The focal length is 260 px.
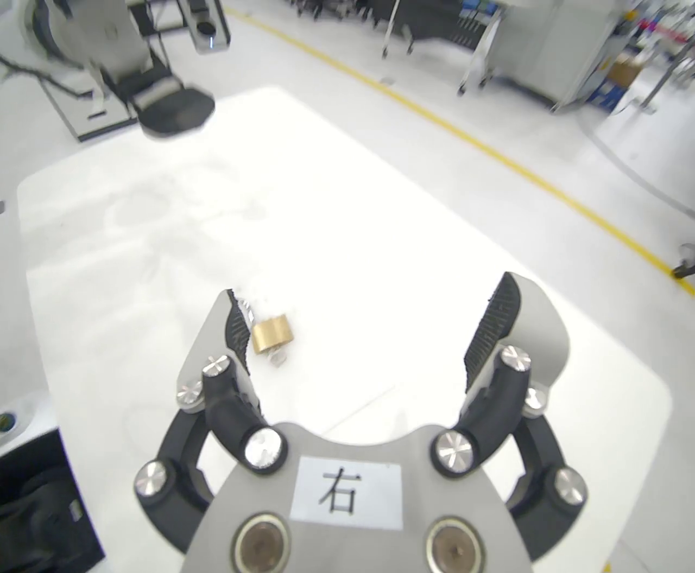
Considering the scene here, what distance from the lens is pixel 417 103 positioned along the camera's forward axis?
2263 mm

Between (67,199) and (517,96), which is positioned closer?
(67,199)

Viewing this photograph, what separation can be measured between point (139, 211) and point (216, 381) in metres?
0.483

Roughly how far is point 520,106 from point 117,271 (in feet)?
10.505

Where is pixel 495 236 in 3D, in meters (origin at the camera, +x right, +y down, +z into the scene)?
(0.830, -0.228, 1.451)

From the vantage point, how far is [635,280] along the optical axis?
4.329ft

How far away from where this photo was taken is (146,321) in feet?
1.064

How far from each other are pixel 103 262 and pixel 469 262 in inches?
21.33

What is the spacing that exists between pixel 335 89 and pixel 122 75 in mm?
2655

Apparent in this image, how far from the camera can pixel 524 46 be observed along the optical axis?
2274mm

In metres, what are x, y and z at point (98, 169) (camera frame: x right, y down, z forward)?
(-0.486, -0.212, 0.479)

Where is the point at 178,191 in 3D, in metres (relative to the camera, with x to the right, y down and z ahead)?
(-0.296, -0.152, 0.450)

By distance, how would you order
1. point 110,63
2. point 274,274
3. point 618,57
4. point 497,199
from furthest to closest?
point 618,57 → point 497,199 → point 274,274 → point 110,63

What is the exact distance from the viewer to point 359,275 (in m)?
0.368

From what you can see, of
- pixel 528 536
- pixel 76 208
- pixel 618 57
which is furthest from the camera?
pixel 618 57

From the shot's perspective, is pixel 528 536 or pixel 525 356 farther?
pixel 525 356

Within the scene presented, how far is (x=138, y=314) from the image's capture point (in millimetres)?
328

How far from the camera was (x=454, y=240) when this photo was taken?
410 millimetres

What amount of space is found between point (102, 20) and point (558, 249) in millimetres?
1839

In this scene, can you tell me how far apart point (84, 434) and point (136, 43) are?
0.378m

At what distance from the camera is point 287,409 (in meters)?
0.276

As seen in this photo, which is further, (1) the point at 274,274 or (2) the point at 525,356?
(1) the point at 274,274

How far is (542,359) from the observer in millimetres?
74
